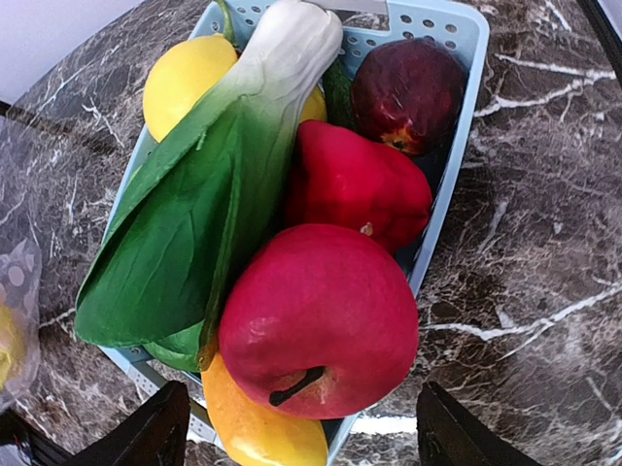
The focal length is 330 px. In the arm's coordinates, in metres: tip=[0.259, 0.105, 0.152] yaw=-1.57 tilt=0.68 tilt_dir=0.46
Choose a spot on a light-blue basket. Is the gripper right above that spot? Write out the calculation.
Light-blue basket: at (457, 24)
Where the gripper would land: (316, 390)
Error right in the image: about 0.075 m
Error up in the image: about 0.185 m
Image right, in the arm's axes = (cos(yaw), sin(yaw)) = (cos(-1.57), sin(-1.57)) = (0.001, -1.000)
Image up, in the arm's axes = (-sin(yaw), cos(yaw)) = (1.000, 0.001)
Move = error right * image right + error up * image up = 0.075 * (0.001, -1.000) + 0.185 * (1.000, 0.001) = (0.185, -0.075) m
Target = tip + move = (0.259, 0.105) + (0.185, -0.075) = (0.444, 0.030) m
Distance to move = sqrt(0.185^2 + (-0.075)^2) = 0.200 m
Lined up (within 0.02 m)? 0.200 >= 0.02, so no
